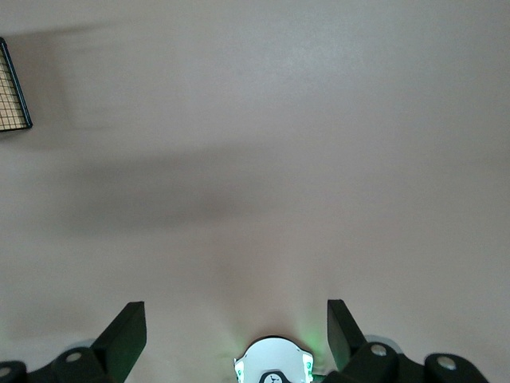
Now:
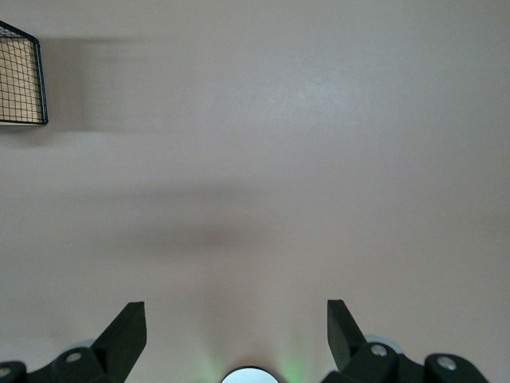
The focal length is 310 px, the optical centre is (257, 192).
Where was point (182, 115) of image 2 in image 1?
[168, 100]
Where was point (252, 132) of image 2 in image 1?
[243, 109]
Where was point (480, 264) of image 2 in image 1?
[488, 214]
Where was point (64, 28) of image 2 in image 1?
[28, 21]
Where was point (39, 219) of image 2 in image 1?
[45, 223]
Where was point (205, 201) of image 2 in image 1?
[206, 185]
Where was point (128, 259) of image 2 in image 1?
[139, 251]
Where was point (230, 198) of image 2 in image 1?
[230, 179]
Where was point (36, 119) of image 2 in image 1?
[19, 124]
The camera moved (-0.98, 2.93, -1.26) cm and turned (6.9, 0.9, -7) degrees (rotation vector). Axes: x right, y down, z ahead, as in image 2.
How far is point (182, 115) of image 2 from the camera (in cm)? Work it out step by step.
Same point in image 1: (168, 100)
Lens distortion: small
Without the rotation = (168, 100) rotated by (-6.9, -0.9, 7) degrees = (175, 129)
Parallax in y = 129 - 115 = 14 px
Pixels from centre = 129 - 192 = -63 px
Depth = (focal length * move down - pixels from centre * move ahead) / parallax = (310 * 2.93 - (-63) * (-1.26)) / 14 = (908.3 - 79.38) / 14 = 828.92 / 14 = 59.2 cm
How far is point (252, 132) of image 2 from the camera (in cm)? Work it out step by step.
Same point in image 1: (243, 109)
Lens distortion: small
Without the rotation = (243, 109) rotated by (-6.9, -0.9, 7) degrees = (246, 146)
Parallax in y = 146 - 132 = 14 px
Pixels from centre = 146 - 192 = -46 px
Depth = (focal length * move down - pixels from centre * move ahead) / parallax = (310 * 2.93 - (-46) * (-1.26)) / 14 = (908.3 - 57.96) / 14 = 850.34 / 14 = 60.7 cm
